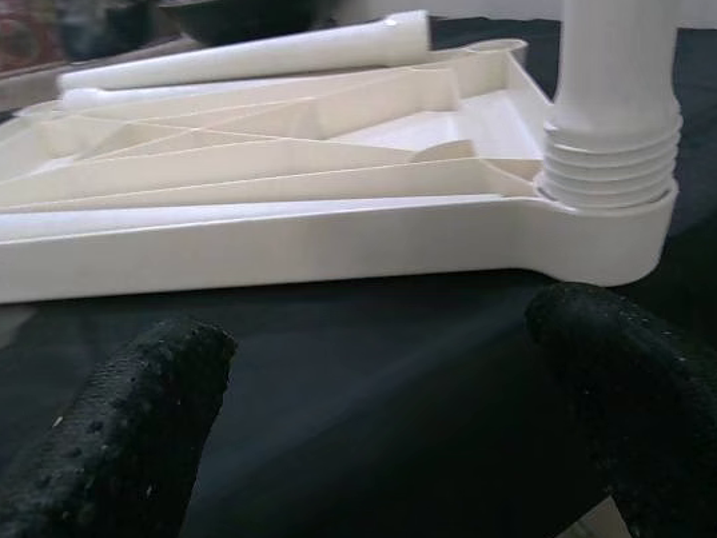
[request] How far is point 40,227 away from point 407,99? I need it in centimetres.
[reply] 24.4 cm
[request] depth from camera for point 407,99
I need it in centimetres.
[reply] 38.2 cm
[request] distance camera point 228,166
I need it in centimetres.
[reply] 27.8 cm
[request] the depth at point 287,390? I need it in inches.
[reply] 7.6 in
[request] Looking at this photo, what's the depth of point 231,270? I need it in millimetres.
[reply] 236 mm
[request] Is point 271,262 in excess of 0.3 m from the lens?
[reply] No
